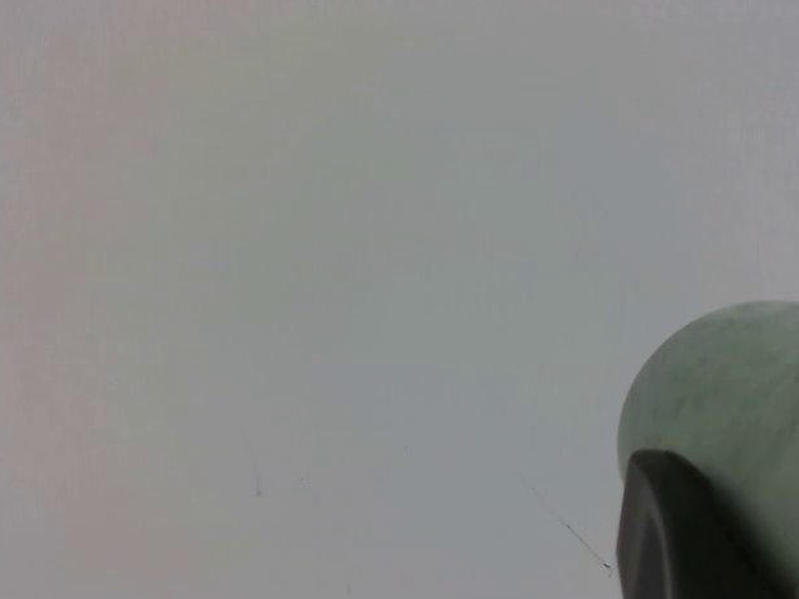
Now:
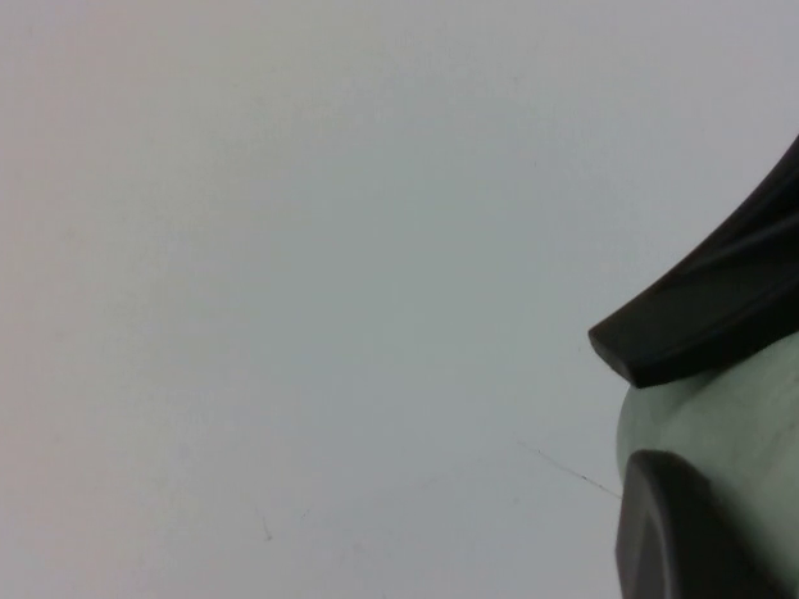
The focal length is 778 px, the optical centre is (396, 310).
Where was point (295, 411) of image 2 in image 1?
[320, 380]
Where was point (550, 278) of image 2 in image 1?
[596, 324]
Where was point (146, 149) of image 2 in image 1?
[255, 89]
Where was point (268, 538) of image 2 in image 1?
[261, 494]
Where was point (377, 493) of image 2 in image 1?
[374, 481]
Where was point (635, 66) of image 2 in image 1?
[735, 143]
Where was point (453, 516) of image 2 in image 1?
[439, 525]
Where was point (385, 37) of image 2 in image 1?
[508, 47]
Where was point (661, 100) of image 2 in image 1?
[749, 183]
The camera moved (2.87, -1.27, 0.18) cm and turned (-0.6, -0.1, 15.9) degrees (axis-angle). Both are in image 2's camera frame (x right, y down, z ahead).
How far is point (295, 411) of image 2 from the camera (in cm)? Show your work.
Same point in image 1: (320, 380)
Lens distortion: small
With the camera's turn undone = (320, 380) rotated by (0.6, 0.1, -15.9) degrees = (342, 390)
Parallax in x = 342 - 295 = 47 px
Pixels from centre = 342 - 396 = -54 px
Depth = (focal length · move right - pixels from centre · move ahead) / parallax = (778 · 2.87 - (-54) · 0.18) / 47 = (2232.86 - (-9.72)) / 47 = 2242.58 / 47 = 47.7 cm
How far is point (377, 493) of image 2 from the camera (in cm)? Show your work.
Same point in image 1: (374, 481)
Lens distortion: small
With the camera's turn undone = (374, 481) rotated by (0.6, 0.1, -15.9) degrees = (422, 472)
Parallax in x = 422 - 377 = 45 px
Pixels from centre = 422 - 396 = 26 px
Depth = (focal length · move right - pixels from centre · move ahead) / parallax = (778 · 2.87 - 26 · 0.18) / 45 = (2232.86 - 4.68) / 45 = 2228.18 / 45 = 49.5 cm
